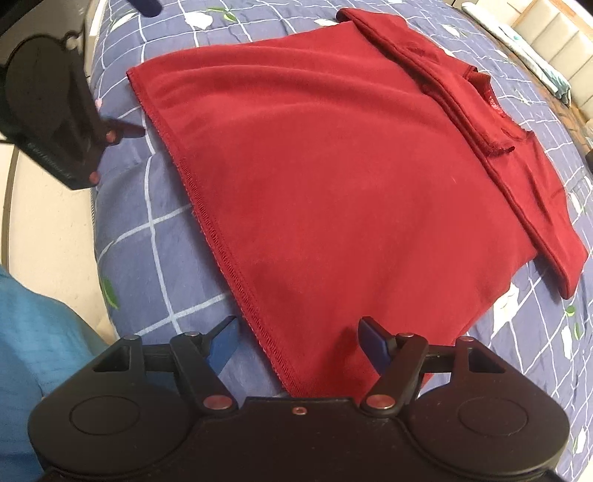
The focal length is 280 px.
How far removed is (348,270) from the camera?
18.2 centimetres

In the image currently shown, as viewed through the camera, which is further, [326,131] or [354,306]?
[326,131]

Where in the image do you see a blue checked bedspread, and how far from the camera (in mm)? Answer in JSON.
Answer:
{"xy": [148, 223], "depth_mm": 179}

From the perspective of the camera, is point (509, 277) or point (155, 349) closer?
point (155, 349)

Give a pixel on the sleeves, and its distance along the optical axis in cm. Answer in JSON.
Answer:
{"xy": [437, 74], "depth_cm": 27.0}

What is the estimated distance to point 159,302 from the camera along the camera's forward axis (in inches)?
6.40

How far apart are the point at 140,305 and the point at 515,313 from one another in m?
0.33

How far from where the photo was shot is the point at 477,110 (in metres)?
0.28

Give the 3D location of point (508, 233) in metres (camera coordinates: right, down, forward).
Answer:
(0.219, -0.025, 0.232)

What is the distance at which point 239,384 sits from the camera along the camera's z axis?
0.15 m

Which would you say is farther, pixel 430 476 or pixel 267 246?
pixel 267 246

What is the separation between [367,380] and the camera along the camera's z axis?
0.533 ft

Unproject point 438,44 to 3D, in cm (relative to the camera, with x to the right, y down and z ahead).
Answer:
(28.4, -43.5, 39.1)

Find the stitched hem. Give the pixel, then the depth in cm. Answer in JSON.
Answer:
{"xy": [218, 239], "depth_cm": 17.3}

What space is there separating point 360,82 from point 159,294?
0.887 ft

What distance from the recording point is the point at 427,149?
23.9 cm

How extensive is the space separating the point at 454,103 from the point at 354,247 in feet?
0.81

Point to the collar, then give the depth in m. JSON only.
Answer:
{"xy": [489, 96], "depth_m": 0.345}

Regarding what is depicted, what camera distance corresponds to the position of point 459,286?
0.649ft

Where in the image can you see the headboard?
(549, 48)

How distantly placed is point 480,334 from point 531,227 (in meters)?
0.16

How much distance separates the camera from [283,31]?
0.942ft
